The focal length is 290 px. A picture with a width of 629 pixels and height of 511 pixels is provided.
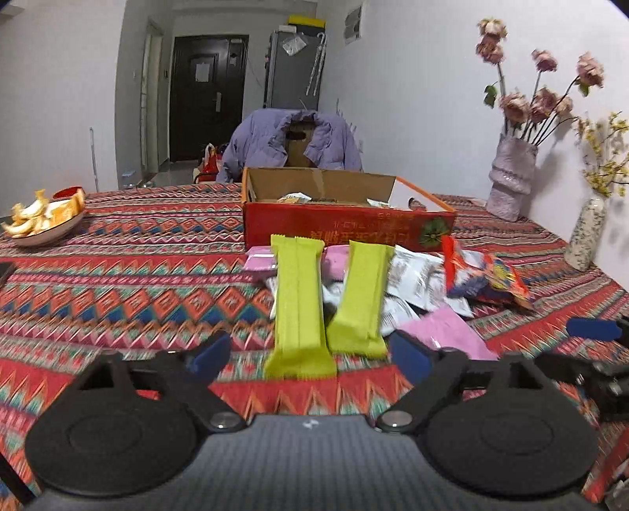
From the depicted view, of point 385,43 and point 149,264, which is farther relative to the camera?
point 385,43

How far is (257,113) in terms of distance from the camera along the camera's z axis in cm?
119.3

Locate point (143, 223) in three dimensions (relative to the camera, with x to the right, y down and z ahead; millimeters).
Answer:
(-286, -65, 436)

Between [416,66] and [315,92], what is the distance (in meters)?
1.781

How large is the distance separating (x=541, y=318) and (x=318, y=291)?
32.1 cm

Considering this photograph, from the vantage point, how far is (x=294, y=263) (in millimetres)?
276

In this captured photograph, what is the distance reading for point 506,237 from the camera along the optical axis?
1.873ft

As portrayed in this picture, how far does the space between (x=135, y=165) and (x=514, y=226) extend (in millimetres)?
3385

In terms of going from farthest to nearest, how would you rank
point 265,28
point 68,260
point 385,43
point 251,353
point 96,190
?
point 265,28 > point 96,190 > point 385,43 > point 68,260 > point 251,353

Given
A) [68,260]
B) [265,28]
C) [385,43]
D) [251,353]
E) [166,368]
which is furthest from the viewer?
[265,28]

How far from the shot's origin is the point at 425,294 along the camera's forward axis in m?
0.307

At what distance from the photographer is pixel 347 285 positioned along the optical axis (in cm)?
27.7

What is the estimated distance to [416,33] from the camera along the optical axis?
112.1 cm

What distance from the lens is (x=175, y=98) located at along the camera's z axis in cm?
372.5

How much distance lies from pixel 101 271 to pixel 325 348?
0.299m

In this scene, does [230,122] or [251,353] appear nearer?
[251,353]

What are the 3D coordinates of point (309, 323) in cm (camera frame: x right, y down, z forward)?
(-0.2, 4.9, 23.2)

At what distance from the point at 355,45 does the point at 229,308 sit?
2361 mm

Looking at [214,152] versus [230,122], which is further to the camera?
[230,122]

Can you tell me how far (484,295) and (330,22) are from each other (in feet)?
10.211

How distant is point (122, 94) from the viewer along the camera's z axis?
1.986m

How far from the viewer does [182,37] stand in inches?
126.31

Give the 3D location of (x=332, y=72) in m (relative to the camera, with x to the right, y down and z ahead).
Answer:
(0.187, -1.778, 2.351)
